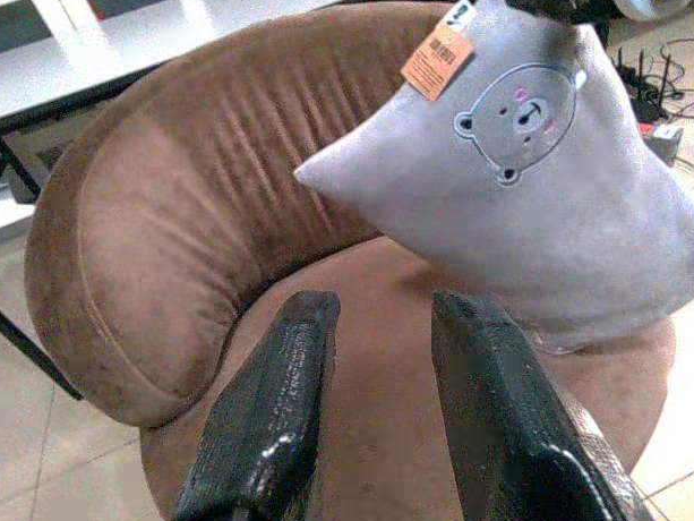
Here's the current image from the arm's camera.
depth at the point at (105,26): 113.9 centimetres
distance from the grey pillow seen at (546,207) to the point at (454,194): 8.0 centimetres
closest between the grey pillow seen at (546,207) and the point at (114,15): the grey pillow seen at (546,207)
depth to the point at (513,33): 34.2 centimetres
